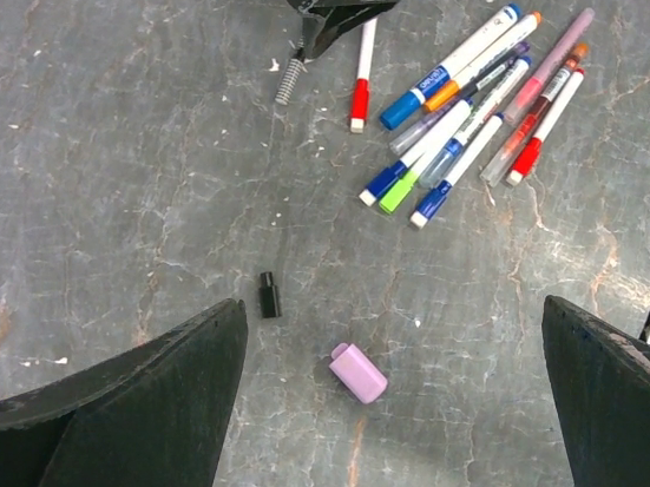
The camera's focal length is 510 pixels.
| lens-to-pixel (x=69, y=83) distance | 16 inches. |
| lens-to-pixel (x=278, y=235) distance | 15 inches. |
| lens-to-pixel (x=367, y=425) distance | 15 inches. |
